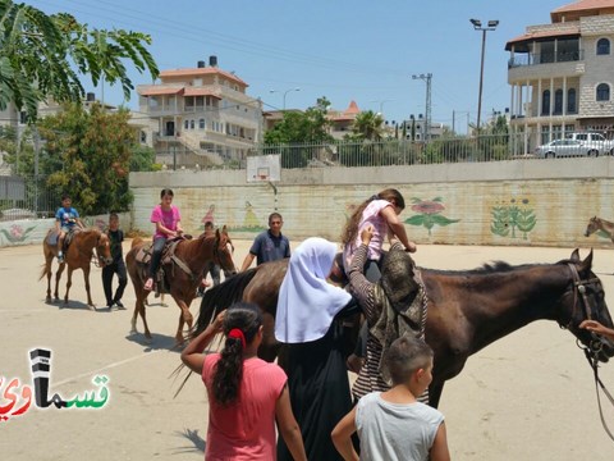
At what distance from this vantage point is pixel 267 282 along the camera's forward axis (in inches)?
221

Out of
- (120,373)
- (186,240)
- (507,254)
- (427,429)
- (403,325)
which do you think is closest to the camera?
(427,429)

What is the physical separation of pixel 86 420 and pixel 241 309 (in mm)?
3717

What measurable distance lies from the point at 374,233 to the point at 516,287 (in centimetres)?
117

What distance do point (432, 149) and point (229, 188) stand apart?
10.4 m

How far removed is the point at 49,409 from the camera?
21.3 feet

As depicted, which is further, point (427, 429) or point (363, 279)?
point (363, 279)

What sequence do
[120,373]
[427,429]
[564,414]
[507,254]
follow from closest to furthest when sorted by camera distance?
[427,429], [564,414], [120,373], [507,254]

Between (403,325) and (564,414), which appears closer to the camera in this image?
(403,325)

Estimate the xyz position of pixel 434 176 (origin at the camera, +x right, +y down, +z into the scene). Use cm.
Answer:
(567, -242, 2915)

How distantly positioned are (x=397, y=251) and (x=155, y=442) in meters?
2.96

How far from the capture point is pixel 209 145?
77.6m

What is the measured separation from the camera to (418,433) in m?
2.74

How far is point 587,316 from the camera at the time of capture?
4875mm

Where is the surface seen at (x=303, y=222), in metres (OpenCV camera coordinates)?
(-0.15, -0.40, 31.61)

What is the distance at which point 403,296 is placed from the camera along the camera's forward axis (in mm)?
4038

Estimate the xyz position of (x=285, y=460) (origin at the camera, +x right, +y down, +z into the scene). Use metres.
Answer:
(-0.12, 1.32, 3.77)

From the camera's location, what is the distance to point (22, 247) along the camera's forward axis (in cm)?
2725

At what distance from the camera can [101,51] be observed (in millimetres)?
3145

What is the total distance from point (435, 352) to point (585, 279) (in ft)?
4.25

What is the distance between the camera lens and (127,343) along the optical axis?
9833 mm

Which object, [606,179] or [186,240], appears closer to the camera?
[186,240]

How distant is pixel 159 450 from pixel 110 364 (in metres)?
3.29
